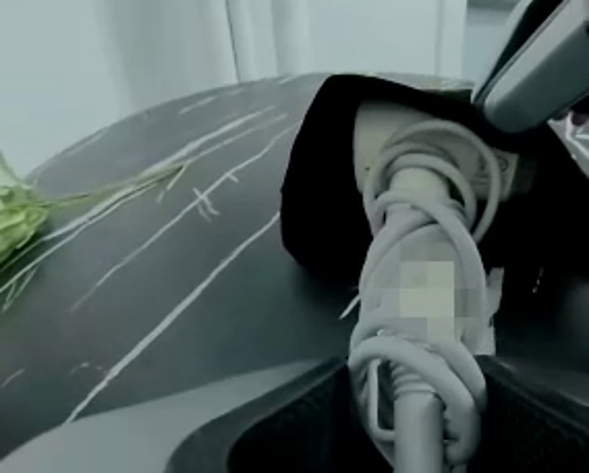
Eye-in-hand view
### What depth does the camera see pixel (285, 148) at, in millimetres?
307 mm.

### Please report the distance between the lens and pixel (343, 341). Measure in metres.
0.138 m.

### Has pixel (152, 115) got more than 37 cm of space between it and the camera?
Yes.

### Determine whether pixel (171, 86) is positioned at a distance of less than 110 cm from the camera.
Yes.

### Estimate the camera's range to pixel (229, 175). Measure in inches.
11.1 in.

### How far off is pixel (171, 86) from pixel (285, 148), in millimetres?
653 mm.

